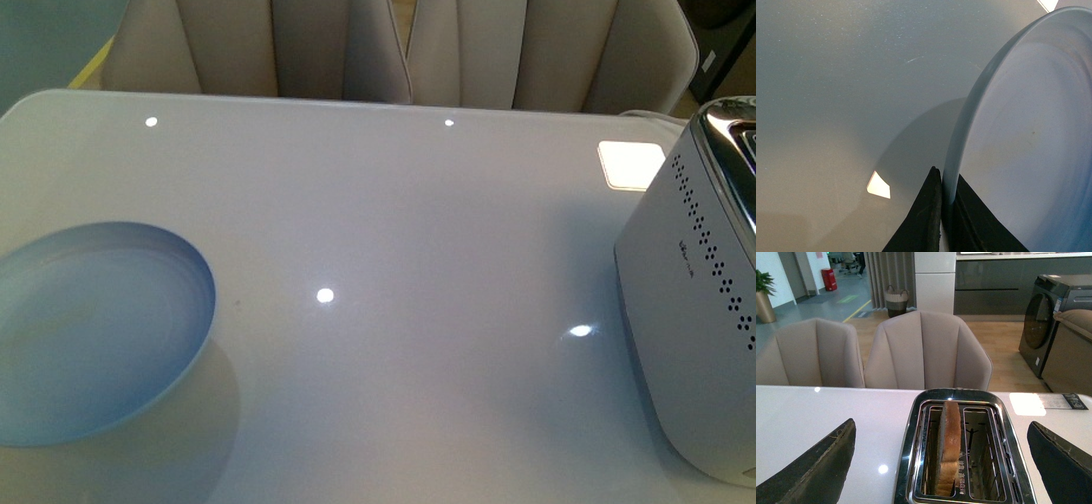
Relative to the jaws, the side-to-side position of the bread at (948, 443) is 2 centimetres right.
Along the gripper's pointing direction, the bread at (948, 443) lies ahead of the fingertips by 8 centimetres.
The distance separating the chrome-topped toaster at (958, 396) from the fingertips is 26 centimetres.
In the end effector frame, the vertical misalignment between the approach axis and the bread at (948, 443) is 10 centimetres down.
